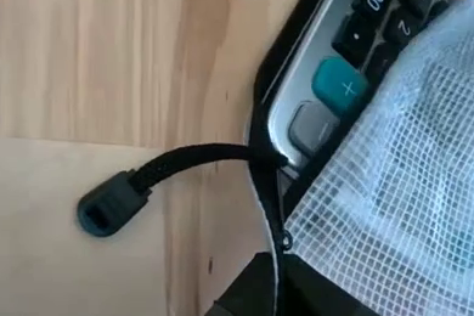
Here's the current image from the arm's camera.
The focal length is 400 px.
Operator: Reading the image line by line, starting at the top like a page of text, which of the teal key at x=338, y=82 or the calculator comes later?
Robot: the teal key
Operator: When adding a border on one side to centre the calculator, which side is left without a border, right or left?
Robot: left
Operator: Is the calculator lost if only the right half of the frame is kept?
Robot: no
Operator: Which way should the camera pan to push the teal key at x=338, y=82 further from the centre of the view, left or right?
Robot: left
